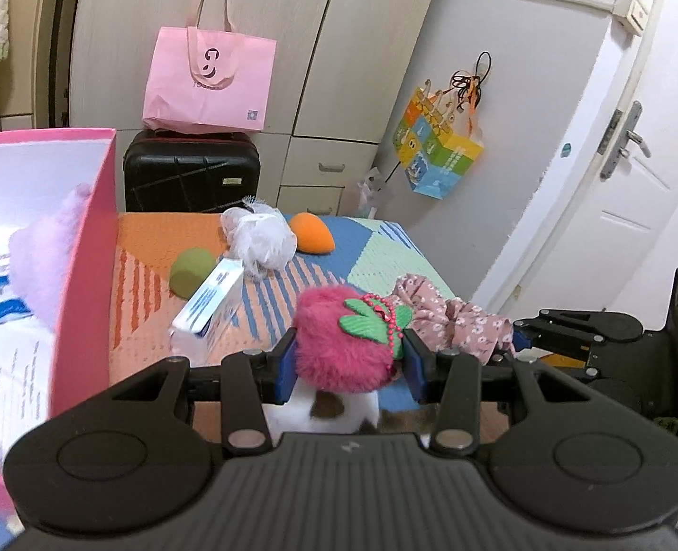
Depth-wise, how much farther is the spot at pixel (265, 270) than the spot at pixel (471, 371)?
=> 9.4 inches behind.
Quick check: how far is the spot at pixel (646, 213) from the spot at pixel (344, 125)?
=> Somewhere around 44.5 inches.
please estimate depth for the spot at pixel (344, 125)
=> It's about 44.3 inches away.
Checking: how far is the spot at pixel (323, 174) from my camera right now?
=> Roughly 48.6 inches.
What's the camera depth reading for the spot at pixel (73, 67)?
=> The depth is 23.9 inches.
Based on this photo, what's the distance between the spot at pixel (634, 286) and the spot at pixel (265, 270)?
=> 63.4 inches
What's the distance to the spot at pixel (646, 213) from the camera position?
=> I'd say 34.3 inches.
